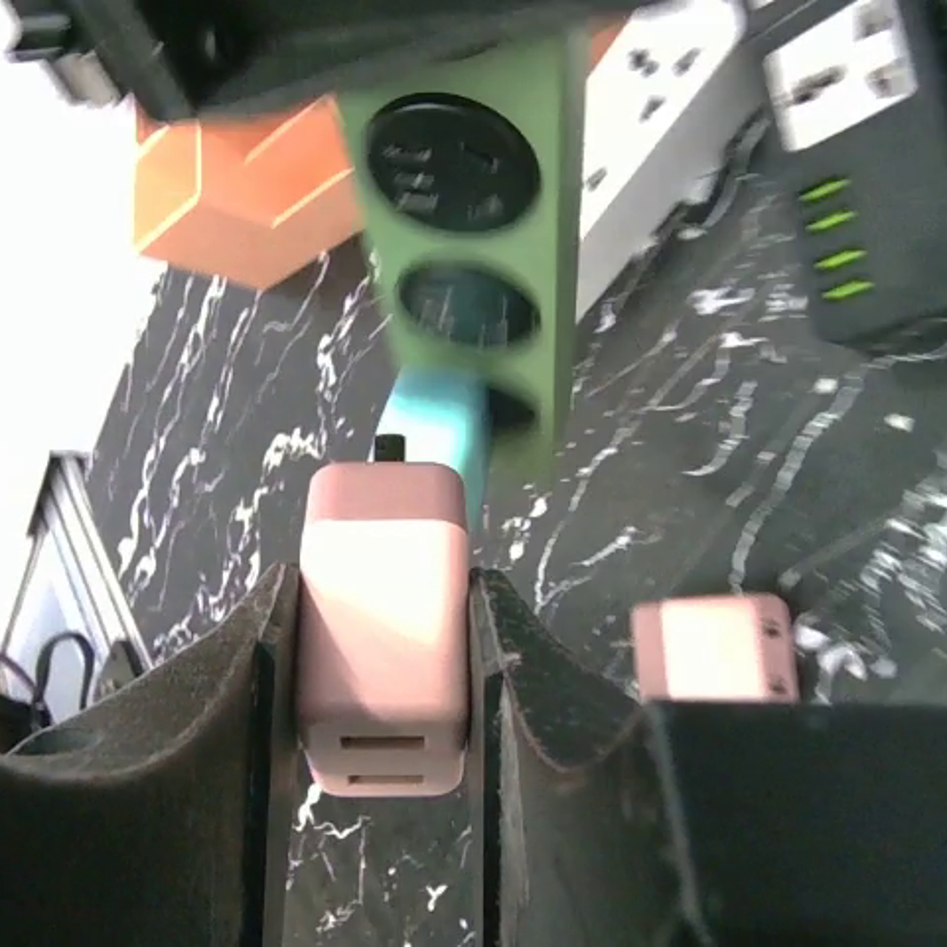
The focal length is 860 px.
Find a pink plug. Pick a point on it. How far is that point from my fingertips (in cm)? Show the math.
Where the fingertips would meet: pixel (390, 583), depth: about 14.9 cm
Pink plug: pixel (383, 622), depth: about 12.5 cm
Ahead = object depth - fingertip depth = 12.5 - 14.9 = -2.4 cm
Right of the fingertips: about 0.0 cm
Down from the fingertips: about 0.3 cm
Total distance = sqrt(ahead^2 + right^2 + down^2) = sqrt((-2.4)^2 + 0.0^2 + 0.3^2) = 2.4 cm
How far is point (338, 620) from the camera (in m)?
0.13
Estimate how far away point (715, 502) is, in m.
0.31
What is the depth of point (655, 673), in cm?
29.0
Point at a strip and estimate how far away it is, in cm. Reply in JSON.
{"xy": [476, 218], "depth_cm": 18.0}
